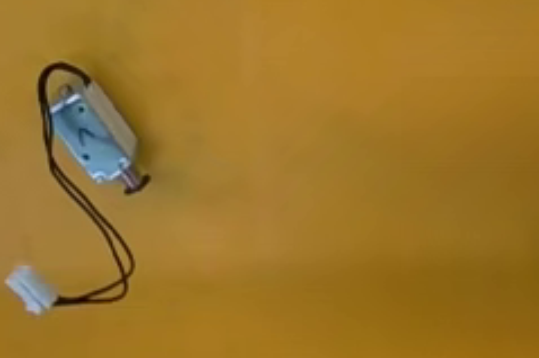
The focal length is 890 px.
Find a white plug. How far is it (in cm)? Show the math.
Position in the image: (37, 293)
Endpoints: (13, 272), (48, 307)
Size in pixels = sqrt((48 - 13)^2 + (307 - 272)^2) = 49 px
True size ≈ 1.3 cm
Distance = focal length * true size / size in pixels = 890 * 1.3 / 49 = 23.6 cm
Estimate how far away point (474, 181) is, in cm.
21.2
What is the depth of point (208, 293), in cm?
22.2
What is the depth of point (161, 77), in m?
0.203
